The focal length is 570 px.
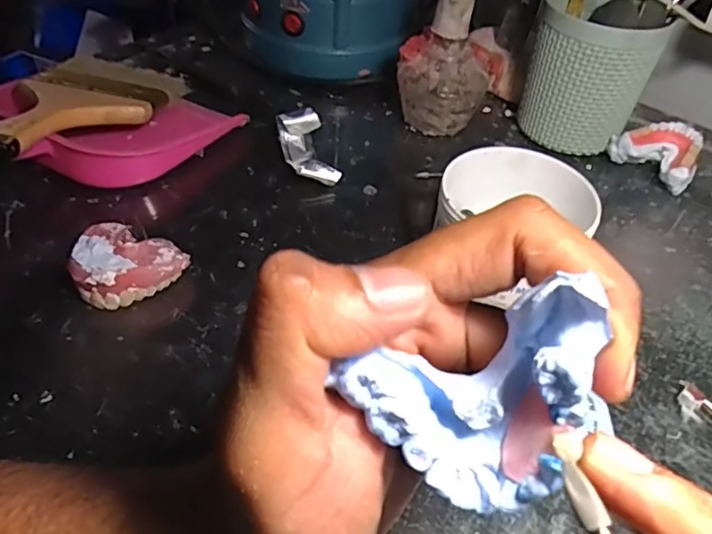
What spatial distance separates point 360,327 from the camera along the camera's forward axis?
0.369 ft

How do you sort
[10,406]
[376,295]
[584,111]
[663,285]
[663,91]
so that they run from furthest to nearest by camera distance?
[663,91] → [584,111] → [663,285] → [10,406] → [376,295]

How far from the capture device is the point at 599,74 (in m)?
0.418

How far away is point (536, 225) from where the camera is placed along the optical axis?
0.129 meters

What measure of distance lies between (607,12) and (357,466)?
0.409 meters

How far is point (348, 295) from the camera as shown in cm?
11.3

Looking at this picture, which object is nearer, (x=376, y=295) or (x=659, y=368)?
(x=376, y=295)

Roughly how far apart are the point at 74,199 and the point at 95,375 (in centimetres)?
15.3

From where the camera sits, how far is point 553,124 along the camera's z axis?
1.510 feet

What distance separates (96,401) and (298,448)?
211 millimetres

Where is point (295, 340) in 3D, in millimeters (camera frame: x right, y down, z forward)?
(-11, 14, 108)

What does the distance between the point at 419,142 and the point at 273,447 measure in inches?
15.66

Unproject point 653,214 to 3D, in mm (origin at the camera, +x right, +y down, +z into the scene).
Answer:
(227, -40, 430)

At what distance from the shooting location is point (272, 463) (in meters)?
0.116

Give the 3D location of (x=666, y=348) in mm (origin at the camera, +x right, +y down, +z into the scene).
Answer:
(185, 49, 337)

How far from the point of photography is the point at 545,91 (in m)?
0.454

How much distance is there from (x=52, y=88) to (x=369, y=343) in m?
0.407

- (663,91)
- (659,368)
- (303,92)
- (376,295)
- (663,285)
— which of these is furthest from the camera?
(663,91)

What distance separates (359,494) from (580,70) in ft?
1.276

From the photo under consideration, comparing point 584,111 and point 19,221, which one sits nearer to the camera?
point 19,221

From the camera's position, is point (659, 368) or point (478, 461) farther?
point (659, 368)

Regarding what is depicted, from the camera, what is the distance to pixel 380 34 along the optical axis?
1.709 feet

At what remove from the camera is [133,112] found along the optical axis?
0.418m
